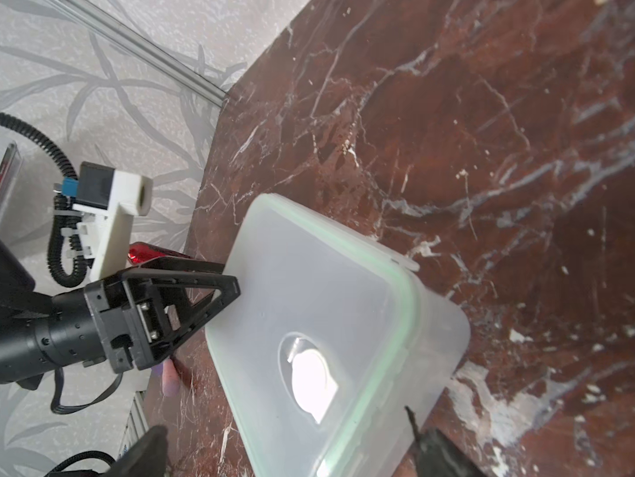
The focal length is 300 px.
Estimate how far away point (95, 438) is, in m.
0.691
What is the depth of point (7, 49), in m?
0.576
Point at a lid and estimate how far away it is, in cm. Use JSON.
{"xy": [307, 341], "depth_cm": 16.7}
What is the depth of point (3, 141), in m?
0.494
